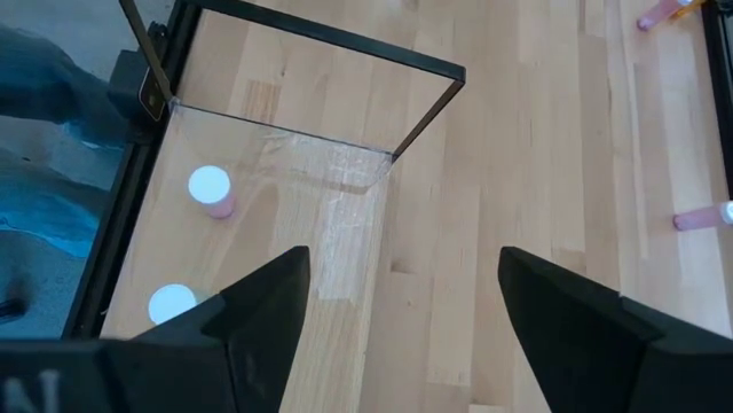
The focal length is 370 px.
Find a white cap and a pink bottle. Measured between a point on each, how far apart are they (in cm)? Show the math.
White cap: pixel (210, 185), depth ≈ 24.7 cm
Pink bottle: pixel (708, 217), depth ≈ 44.2 cm
Difference across the image ≈ 51.4 cm
Depth difference = 44.2 − 24.7 = 19.5 cm
Distance = √(difference across the image² + depth difference²) = √(51.4² + 19.5²) = 55.0 cm
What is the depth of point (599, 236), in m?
0.447
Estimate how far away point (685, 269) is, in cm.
46.6
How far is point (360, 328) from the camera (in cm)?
31.0
